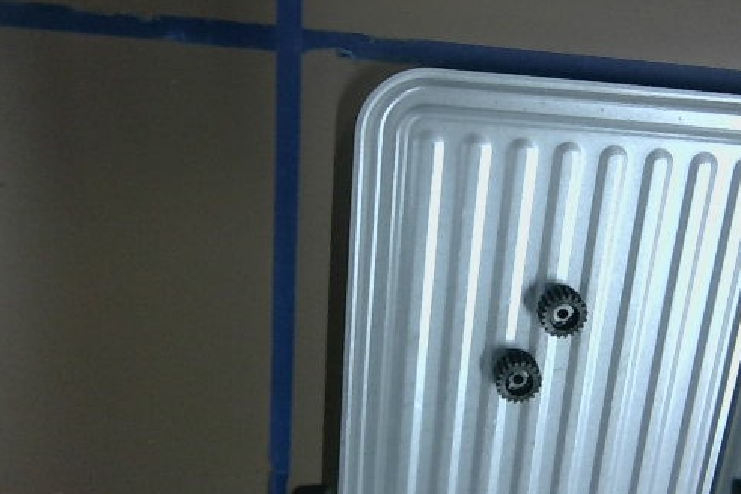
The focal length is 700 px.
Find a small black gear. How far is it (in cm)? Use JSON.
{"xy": [561, 309], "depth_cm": 31.4}
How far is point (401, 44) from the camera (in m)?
0.281
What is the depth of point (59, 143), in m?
0.283
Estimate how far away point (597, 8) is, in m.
0.282
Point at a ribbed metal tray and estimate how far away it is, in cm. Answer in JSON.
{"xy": [664, 204], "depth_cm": 30.7}
